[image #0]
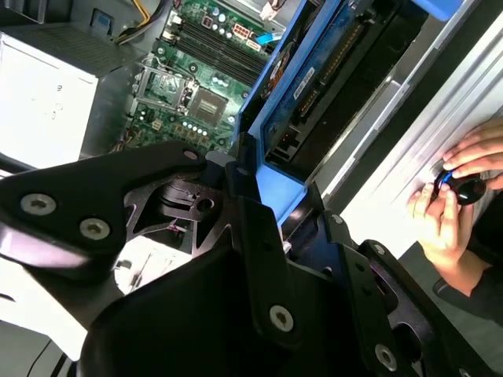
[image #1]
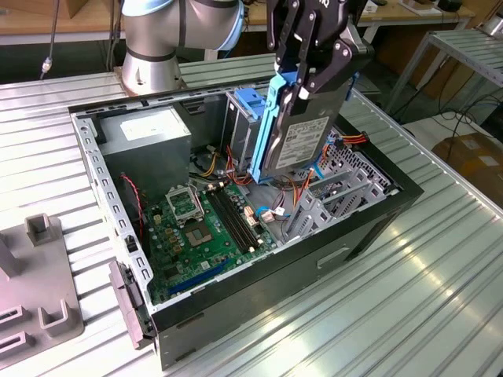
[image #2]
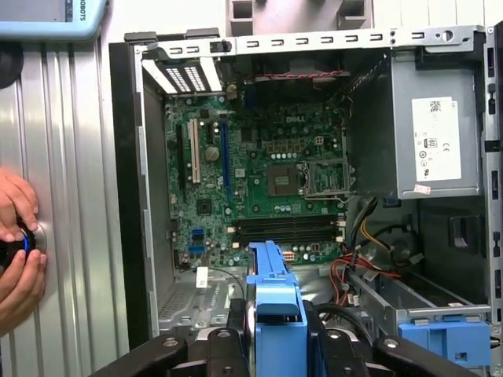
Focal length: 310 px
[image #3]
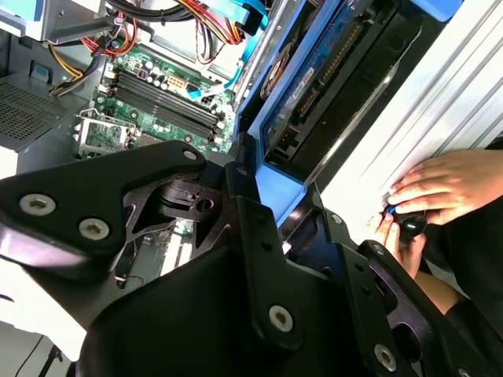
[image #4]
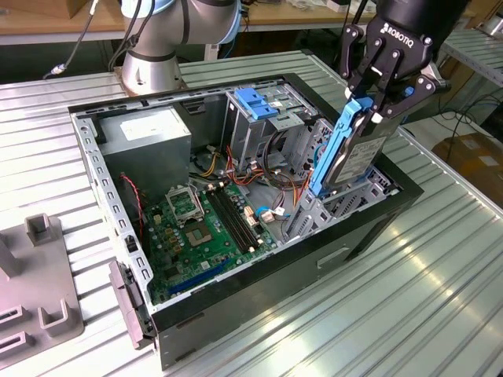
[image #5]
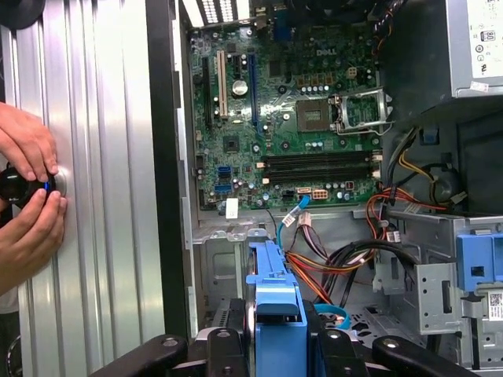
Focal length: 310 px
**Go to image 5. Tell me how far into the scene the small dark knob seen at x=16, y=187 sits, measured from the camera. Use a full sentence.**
The depth of the small dark knob seen at x=16, y=187 is 0.389 metres.

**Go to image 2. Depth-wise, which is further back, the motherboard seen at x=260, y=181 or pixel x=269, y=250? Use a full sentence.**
Of the motherboard seen at x=260, y=181 and pixel x=269, y=250, the more distant from the viewpoint is the motherboard seen at x=260, y=181.

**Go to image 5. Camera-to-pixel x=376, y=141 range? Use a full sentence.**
The camera is separated from pixel x=376, y=141 by 0.406 metres.

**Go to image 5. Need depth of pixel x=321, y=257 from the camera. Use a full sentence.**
Pixel x=321, y=257 lies at roughly 0.391 metres from the camera.

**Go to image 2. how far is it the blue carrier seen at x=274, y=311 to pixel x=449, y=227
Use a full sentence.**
Measured in 3D, the distance from the blue carrier seen at x=274, y=311 to pixel x=449, y=227 is 0.251 metres.

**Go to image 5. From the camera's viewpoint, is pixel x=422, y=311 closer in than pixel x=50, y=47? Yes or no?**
yes

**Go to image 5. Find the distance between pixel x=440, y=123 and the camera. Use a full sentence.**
Pixel x=440, y=123 sits 0.388 metres from the camera.

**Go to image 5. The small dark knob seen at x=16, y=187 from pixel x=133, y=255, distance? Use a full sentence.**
Taking depth into account, the small dark knob seen at x=16, y=187 and pixel x=133, y=255 are 0.169 metres apart.

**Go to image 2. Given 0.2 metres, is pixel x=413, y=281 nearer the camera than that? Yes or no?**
no

